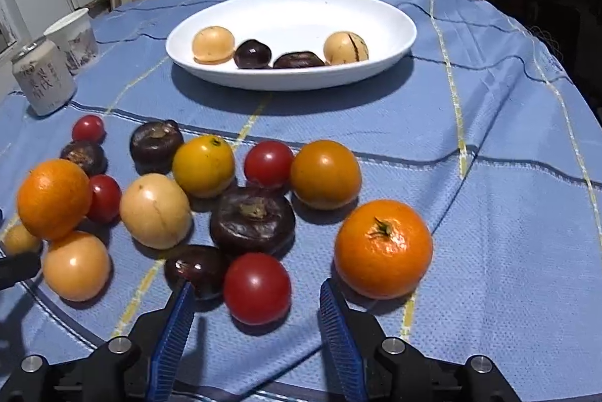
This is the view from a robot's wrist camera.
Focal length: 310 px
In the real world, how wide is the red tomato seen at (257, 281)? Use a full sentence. Measured across, the red tomato seen at (257, 281) comes to 2.9 cm.
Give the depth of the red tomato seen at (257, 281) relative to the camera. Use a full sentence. The image puts the red tomato seen at (257, 281) at a depth of 12.6 cm.
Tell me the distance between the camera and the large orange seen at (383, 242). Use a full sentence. The camera depth at the large orange seen at (383, 242) is 11.6 cm.
